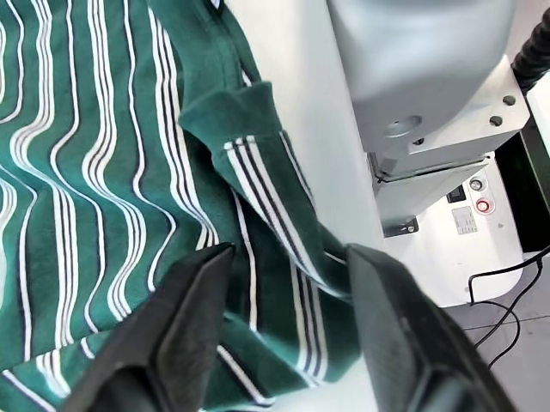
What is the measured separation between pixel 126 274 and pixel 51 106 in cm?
10.8

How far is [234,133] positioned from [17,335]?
131 millimetres

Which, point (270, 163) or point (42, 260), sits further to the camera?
point (42, 260)

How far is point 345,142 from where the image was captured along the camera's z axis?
0.119m

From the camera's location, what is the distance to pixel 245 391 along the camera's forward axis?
0.097 m

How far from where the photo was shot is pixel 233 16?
124 mm

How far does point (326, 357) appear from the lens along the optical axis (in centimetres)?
8.9

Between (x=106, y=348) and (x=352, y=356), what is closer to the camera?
(x=106, y=348)

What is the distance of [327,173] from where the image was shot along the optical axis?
0.118 metres

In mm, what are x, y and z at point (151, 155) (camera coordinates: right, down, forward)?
(-59, -31, 119)

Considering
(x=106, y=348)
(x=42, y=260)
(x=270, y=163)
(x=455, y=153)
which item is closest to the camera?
(x=106, y=348)

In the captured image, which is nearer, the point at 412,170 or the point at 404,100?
the point at 404,100

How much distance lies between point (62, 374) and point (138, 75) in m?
0.141

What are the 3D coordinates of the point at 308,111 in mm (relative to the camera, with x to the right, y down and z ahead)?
(13, -54, 124)

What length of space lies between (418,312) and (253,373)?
6.7 cm

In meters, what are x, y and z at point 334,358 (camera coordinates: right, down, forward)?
(0.018, 0.046, 0.090)

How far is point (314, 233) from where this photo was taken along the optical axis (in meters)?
0.090

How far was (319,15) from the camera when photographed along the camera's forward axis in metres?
0.129

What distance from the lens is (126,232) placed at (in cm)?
11.8

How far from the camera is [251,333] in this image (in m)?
0.094

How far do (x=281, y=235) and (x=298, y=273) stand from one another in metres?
0.018

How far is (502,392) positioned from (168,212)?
0.388ft

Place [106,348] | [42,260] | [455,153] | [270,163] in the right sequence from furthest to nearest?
[455,153] → [42,260] → [270,163] → [106,348]
